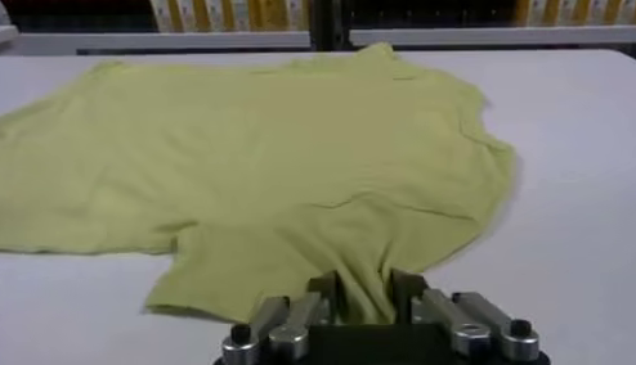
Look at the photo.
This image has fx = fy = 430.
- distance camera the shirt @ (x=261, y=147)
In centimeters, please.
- 39.1 centimeters.
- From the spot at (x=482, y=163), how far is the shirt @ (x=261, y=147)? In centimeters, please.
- 19.1 centimeters.
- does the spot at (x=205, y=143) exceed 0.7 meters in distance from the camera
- No.
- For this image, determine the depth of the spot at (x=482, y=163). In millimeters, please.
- 326 millimeters.
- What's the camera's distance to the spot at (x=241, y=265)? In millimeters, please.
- 245 millimeters.
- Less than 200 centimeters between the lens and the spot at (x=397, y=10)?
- Yes.
